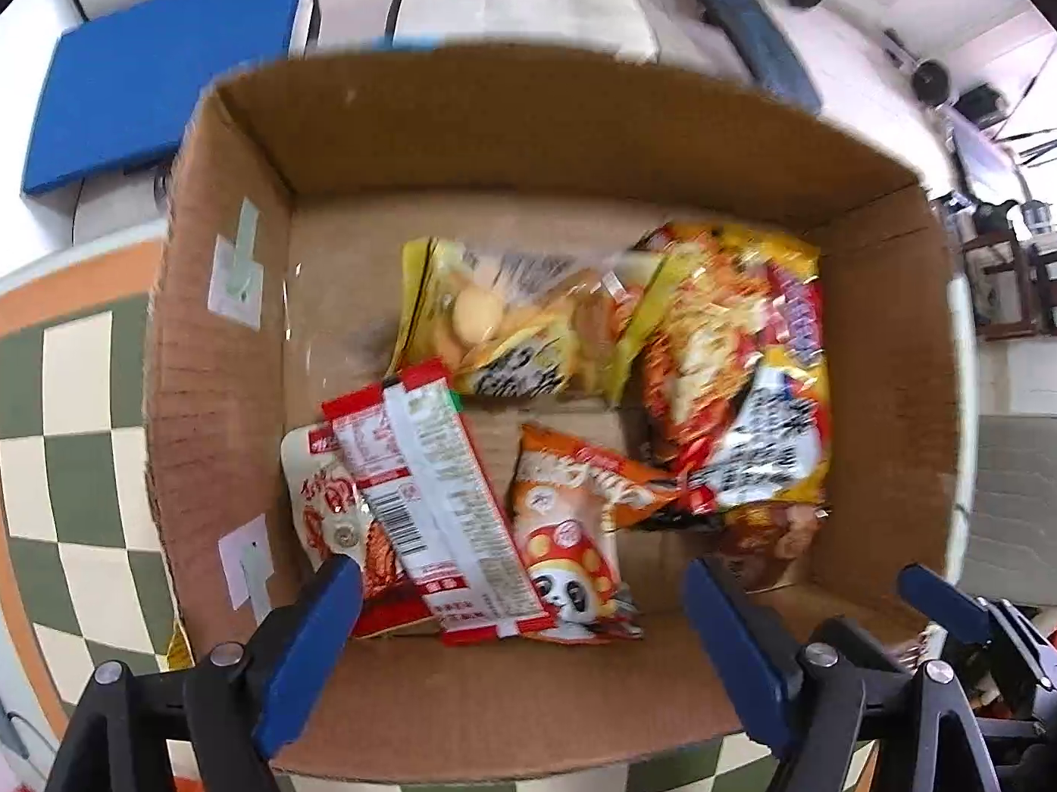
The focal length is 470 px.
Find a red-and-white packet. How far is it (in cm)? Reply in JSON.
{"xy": [442, 506], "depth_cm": 20.0}
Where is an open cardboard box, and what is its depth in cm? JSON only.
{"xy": [215, 384], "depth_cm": 14.4}
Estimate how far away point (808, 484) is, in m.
0.21
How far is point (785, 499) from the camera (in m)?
0.22
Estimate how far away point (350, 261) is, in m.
0.21
